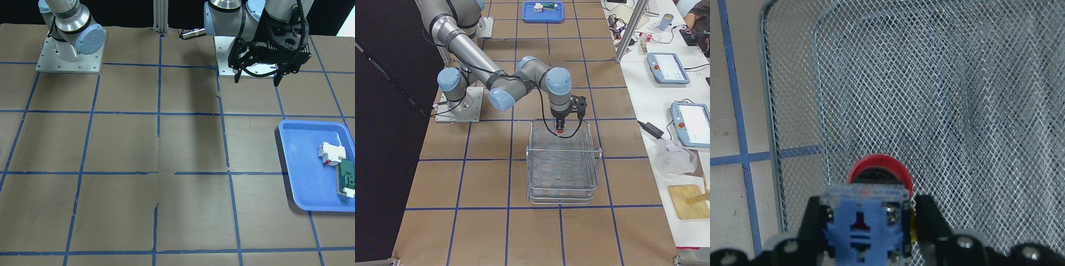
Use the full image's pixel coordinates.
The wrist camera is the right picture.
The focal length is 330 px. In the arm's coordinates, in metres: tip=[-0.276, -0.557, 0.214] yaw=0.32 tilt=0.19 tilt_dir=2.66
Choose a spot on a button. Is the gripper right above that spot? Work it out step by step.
Button: pixel (879, 172)
Where the gripper would land: (870, 216)
Error right in the picture ≈ 0.003 m
Error up in the picture ≈ 0.016 m
Picture right, in the arm's axes = (cos(yaw), sin(yaw)) = (cos(0.32), sin(0.32)) = (0.949, 0.315)
Picture up, in the arm's axes = (-sin(yaw), cos(yaw)) = (-0.315, 0.949)
Move = error right · picture right + error up · picture up = 0.003 · (0.949, 0.315) + 0.016 · (-0.315, 0.949) = (-0.002, 0.016) m
Goal = tip + move = (-0.276, -0.557) + (-0.002, 0.016) = (-0.278, -0.541) m
Length of the move = √((-0.002)² + 0.016²) = 0.016 m
Lined up (within 0.02 m)? 0.016 < 0.02, so yes
